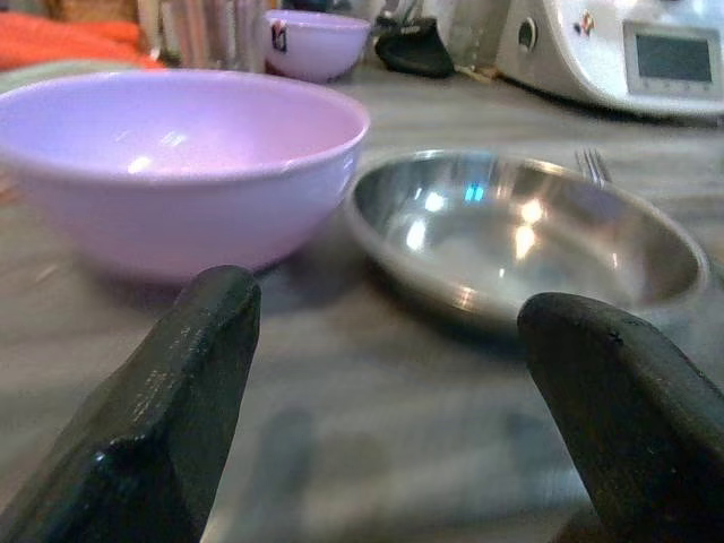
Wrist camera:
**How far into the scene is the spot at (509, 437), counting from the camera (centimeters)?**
14.5 centimeters

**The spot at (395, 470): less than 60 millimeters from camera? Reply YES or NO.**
NO

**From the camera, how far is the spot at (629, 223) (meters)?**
0.234 meters

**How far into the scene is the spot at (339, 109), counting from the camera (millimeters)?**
222 millimeters

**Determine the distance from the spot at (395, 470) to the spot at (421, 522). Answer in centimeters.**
1.5 centimeters

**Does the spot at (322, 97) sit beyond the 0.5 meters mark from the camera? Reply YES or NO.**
NO

